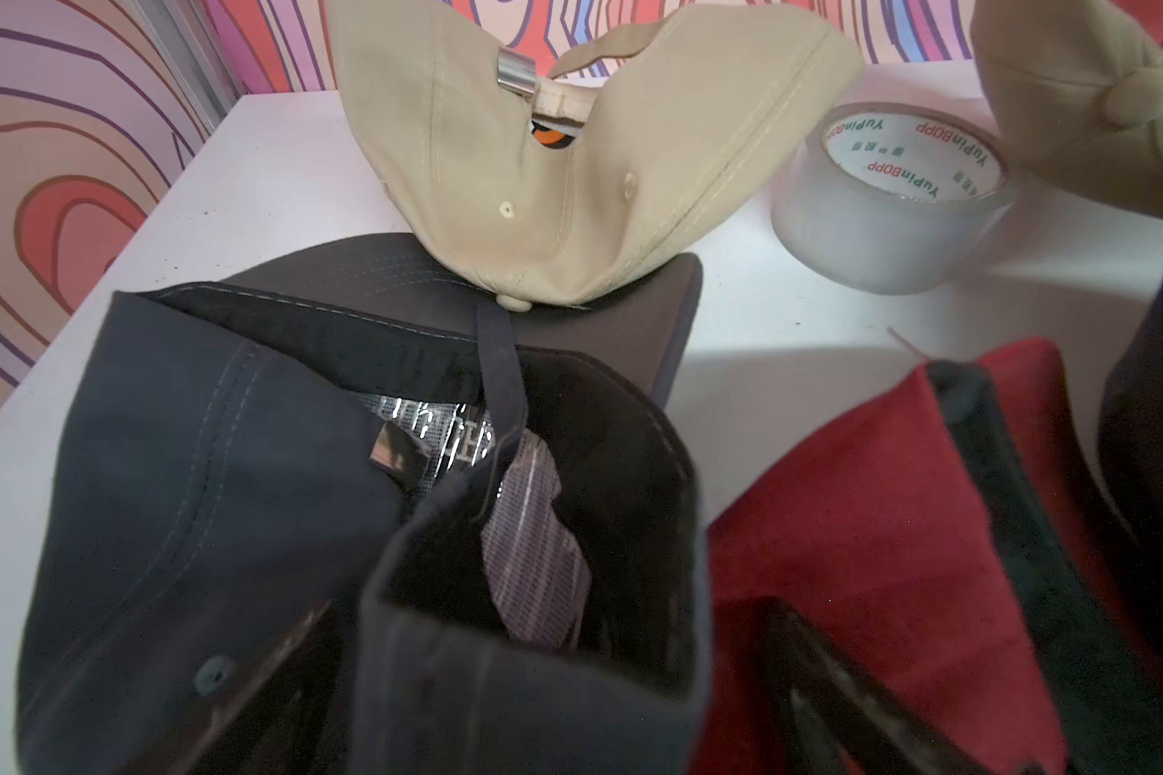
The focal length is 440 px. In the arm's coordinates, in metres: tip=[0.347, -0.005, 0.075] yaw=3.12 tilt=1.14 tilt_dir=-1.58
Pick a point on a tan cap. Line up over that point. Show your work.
Tan cap: at (551, 225)
Going straight down, the gripper lands at: (547, 667)
Offset right in the image ≈ 0.003 m
Offset up in the image ≈ 0.168 m
Image right, in the arm's axes = (cos(yaw), sin(yaw)) = (cos(3.12), sin(3.12)) = (-1.000, 0.022)
Image up, in the arm's axes = (-sin(yaw), cos(yaw)) = (-0.022, -1.000)
Move = offset right × image right + offset up × image up = 0.003 × (-1.000, 0.022) + 0.168 × (-0.022, -1.000) = (-0.007, -0.168) m
Goal = tip + move = (0.347, -0.005) + (-0.007, -0.168) = (0.340, -0.173) m
Length of the move = √((-0.007)² + (-0.168)²) = 0.168 m
Already lined up (within 0.02 m)? 0.168 ≥ 0.02, so no
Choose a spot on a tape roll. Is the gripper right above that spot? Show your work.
Tape roll: at (860, 233)
Going straight down, the gripper lands at: (547, 667)
Offset right in the image ≈ 0.154 m
Offset up in the image ≈ 0.164 m
Image right, in the arm's axes = (cos(yaw), sin(yaw)) = (cos(3.12), sin(3.12)) = (-1.000, 0.022)
Image up, in the arm's axes = (-sin(yaw), cos(yaw)) = (-0.022, -1.000)
Move = offset right × image right + offset up × image up = 0.154 × (-1.000, 0.022) + 0.164 × (-0.022, -1.000) = (-0.158, -0.161) m
Goal = tip + move = (0.347, -0.005) + (-0.158, -0.161) = (0.189, -0.166) m
Length of the move = √((-0.158)² + (-0.161)²) = 0.226 m
Lined up (within 0.02 m)? 0.226 ≥ 0.02, so no
